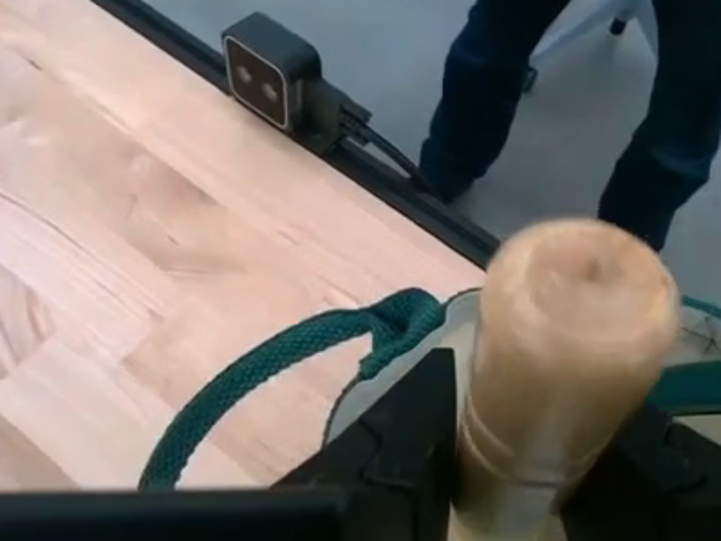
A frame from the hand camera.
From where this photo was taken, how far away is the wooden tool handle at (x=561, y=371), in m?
approximately 0.054m
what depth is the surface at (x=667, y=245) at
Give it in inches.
approximately 49.0in
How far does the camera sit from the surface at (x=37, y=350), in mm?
approximately 297mm
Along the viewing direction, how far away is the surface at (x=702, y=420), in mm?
approximately 140mm
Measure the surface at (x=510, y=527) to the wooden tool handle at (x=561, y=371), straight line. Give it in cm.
approximately 4.2cm
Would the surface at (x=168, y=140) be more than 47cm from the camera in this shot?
nope
